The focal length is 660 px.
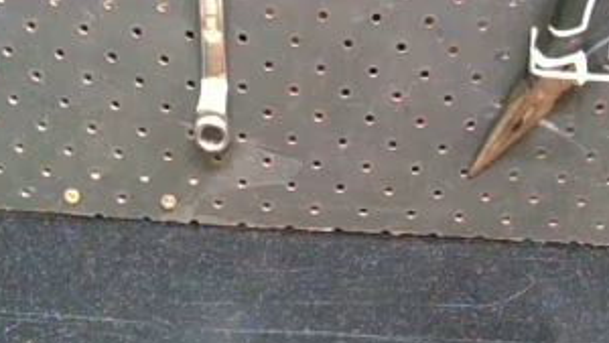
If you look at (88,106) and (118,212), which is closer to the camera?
(88,106)

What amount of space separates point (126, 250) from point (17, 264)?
2.04 inches

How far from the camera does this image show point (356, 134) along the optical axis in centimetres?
33.8

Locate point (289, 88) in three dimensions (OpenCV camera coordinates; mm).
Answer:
(-7, -42, 330)

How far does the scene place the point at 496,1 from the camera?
30.5 cm

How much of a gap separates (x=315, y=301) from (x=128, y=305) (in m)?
0.087

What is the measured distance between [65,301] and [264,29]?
0.518 ft

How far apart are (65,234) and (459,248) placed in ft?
0.683

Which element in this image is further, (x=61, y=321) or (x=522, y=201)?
(x=522, y=201)

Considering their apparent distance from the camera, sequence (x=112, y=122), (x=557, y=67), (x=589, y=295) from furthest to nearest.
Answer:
(x=112, y=122) > (x=589, y=295) > (x=557, y=67)

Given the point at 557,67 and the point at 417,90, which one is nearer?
the point at 557,67

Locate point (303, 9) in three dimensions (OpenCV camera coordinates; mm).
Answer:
(0, -78, 314)

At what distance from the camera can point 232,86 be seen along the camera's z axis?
13.08 inches

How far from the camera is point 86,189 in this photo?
1.183ft

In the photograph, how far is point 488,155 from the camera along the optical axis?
0.336 meters

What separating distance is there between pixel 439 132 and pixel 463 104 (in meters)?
0.019

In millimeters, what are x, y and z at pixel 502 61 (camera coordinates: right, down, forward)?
(98, -54, 317)

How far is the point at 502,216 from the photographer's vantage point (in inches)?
13.82

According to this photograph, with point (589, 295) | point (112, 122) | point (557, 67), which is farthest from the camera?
point (112, 122)

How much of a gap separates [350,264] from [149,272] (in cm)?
10.0

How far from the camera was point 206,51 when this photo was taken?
1.051 ft

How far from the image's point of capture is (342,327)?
304mm

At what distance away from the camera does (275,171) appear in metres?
0.349
